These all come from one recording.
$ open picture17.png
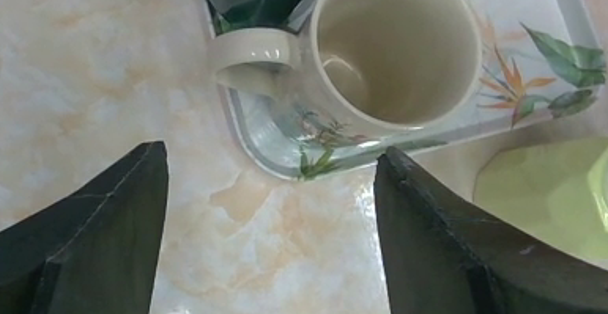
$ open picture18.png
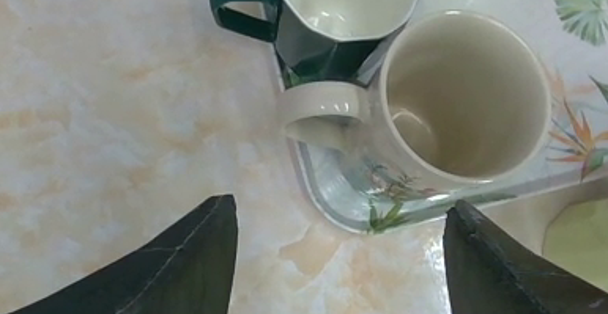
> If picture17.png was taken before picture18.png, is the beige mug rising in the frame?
no
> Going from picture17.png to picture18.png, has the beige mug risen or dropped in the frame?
dropped
